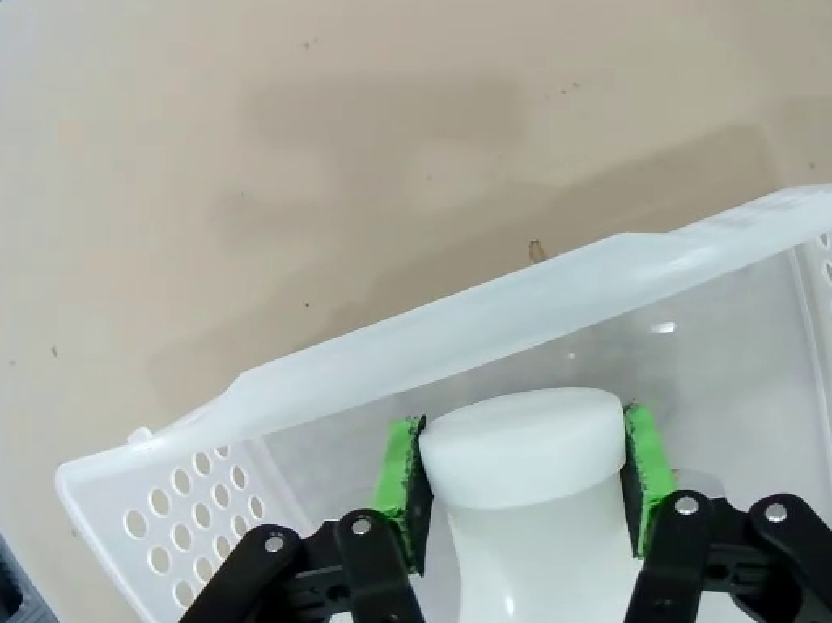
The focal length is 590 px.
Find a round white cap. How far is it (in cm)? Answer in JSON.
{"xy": [525, 449], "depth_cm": 12.6}
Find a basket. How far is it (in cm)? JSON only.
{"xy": [802, 335], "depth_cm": 16.3}
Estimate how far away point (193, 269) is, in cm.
16.9
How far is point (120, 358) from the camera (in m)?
0.18
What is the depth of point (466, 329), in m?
0.09
